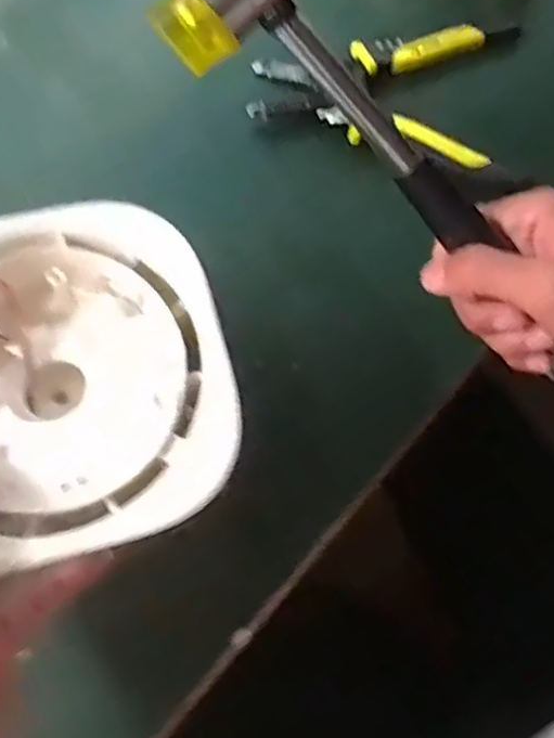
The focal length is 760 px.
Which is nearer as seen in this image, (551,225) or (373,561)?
(551,225)

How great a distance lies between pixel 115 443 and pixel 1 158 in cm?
23.7

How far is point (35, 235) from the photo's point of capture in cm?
31.6

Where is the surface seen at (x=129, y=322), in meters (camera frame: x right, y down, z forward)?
(-0.065, -0.021, 0.333)

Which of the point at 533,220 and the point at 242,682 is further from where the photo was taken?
the point at 242,682

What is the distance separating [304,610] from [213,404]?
40.9cm

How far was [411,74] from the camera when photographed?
443 millimetres

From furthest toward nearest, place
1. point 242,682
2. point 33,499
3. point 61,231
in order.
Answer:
point 242,682
point 61,231
point 33,499

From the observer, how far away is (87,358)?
12.90 inches

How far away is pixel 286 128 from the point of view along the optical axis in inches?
16.87

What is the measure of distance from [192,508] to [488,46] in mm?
339

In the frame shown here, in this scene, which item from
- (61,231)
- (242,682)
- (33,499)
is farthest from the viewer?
(242,682)

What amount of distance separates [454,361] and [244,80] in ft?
0.656

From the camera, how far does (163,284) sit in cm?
31.8

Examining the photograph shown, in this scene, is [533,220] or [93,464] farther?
[533,220]

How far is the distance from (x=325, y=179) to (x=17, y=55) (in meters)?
0.212

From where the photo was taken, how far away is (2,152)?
444mm

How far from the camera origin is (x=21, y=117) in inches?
17.60

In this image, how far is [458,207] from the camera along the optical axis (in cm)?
32.6

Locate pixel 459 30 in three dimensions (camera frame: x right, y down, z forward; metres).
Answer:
(0.110, -0.203, 0.435)

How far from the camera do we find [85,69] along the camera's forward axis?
1.479ft

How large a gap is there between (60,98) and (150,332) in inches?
8.27

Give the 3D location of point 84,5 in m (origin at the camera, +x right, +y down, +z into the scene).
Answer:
(-0.124, -0.232, 0.457)
